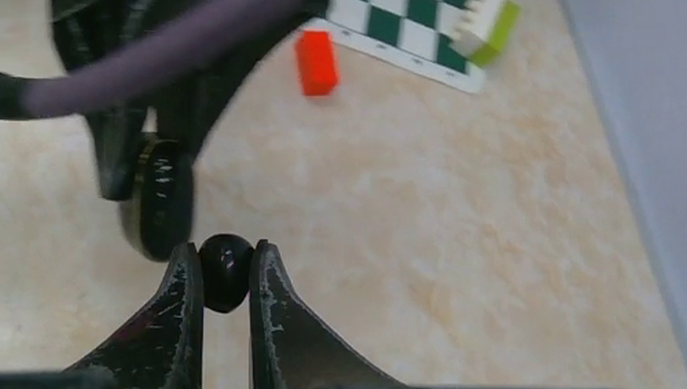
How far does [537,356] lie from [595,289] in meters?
0.096

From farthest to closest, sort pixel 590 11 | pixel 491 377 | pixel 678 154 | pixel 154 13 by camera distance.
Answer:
pixel 590 11, pixel 678 154, pixel 491 377, pixel 154 13

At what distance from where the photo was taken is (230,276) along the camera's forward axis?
0.129 m

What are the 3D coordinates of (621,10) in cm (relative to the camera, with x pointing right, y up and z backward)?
(28.4, 19.2, -66.0)

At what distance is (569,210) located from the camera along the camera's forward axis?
1.980 feet

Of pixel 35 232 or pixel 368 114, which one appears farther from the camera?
pixel 368 114

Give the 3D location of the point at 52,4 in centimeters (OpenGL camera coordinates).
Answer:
(-11.8, 7.7, -22.4)

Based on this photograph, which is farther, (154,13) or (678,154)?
(678,154)

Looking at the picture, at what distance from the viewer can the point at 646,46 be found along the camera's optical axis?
2.102 feet

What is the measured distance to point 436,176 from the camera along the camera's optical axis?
0.549 metres

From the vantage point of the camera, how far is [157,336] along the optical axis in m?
0.087

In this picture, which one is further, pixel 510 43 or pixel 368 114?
pixel 510 43

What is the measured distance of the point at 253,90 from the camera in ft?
1.631

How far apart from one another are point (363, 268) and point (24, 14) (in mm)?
338

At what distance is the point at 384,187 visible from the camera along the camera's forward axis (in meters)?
0.522

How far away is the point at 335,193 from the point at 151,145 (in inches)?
10.89

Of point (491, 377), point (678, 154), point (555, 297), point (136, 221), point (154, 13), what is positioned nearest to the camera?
point (154, 13)

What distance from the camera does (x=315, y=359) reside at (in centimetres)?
8.1

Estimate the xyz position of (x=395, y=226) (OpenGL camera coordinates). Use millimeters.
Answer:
(41, -26, -516)

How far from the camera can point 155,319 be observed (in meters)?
0.094

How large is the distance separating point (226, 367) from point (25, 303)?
14.7cm

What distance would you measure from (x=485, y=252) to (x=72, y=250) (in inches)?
13.68

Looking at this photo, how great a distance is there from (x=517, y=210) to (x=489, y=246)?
0.164ft
